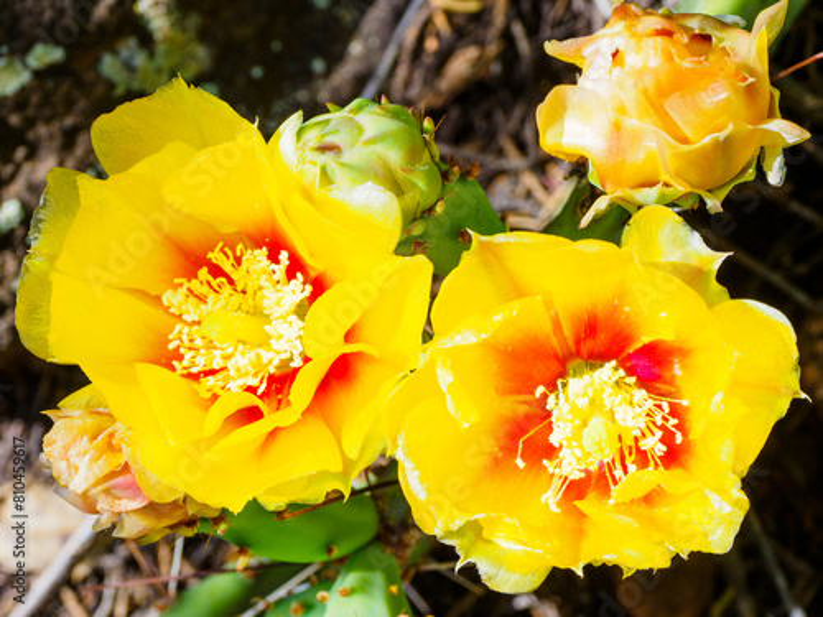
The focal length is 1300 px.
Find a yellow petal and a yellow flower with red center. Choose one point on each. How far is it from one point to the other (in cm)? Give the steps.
Yellow petal: at (759, 371), depth ≈ 21.6 cm
Yellow flower with red center: at (221, 306), depth ≈ 24.2 cm
Gap in the image plane ≈ 9.4 cm
Depth gap = 24.2 − 21.6 = 2.6 cm
Distance = √(gap in the image plane² + depth gap²) = √(9.4² + 2.6²) = 9.8 cm
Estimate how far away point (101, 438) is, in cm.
22.6
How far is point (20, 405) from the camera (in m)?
0.329
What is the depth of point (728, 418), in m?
0.214
